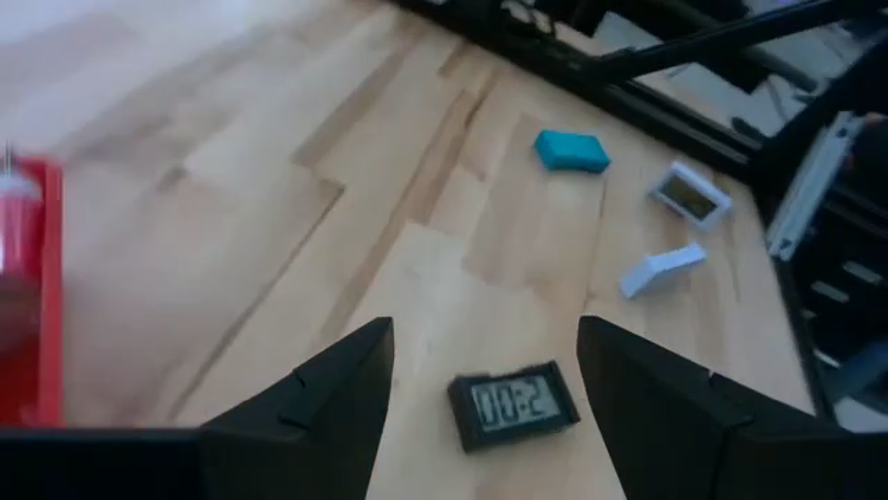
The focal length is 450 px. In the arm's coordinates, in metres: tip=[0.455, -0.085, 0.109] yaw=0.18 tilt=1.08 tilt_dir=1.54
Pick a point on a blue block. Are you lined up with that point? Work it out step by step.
Blue block: at (572, 152)
Going straight down, the gripper lands at: (376, 462)
Error right in the image: about 0.141 m
Error up in the image: about 0.257 m
Image right, in the arm's axes = (cos(yaw), sin(yaw)) = (cos(0.18), sin(0.18)) = (0.984, 0.179)
Image up, in the arm's axes = (-sin(yaw), cos(yaw)) = (-0.179, 0.984)
Move = error right * image right + error up * image up = 0.141 * (0.984, 0.179) + 0.257 * (-0.179, 0.984) = (0.093, 0.278) m
Target = tip + move = (0.455, -0.085) + (0.093, 0.278) = (0.548, 0.193) m
Distance to move = sqrt(0.093^2 + 0.278^2) = 0.293 m
Lined up (within 0.02 m)? 0.293 >= 0.02, so no
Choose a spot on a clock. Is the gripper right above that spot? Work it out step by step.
Clock: at (514, 407)
Going straight down, the gripper lands at: (376, 462)
Error right in the image: about 0.065 m
Error up in the image: about 0.029 m
Image right, in the arm's axes = (cos(yaw), sin(yaw)) = (cos(0.18), sin(0.18)) = (0.984, 0.179)
Image up, in the arm's axes = (-sin(yaw), cos(yaw)) = (-0.179, 0.984)
Move = error right * image right + error up * image up = 0.065 * (0.984, 0.179) + 0.029 * (-0.179, 0.984) = (0.059, 0.040) m
Target = tip + move = (0.455, -0.085) + (0.059, 0.040) = (0.514, -0.045) m
Distance to move = sqrt(0.059^2 + 0.040^2) = 0.071 m
Lined up (within 0.02 m)? 0.071 >= 0.02, so no
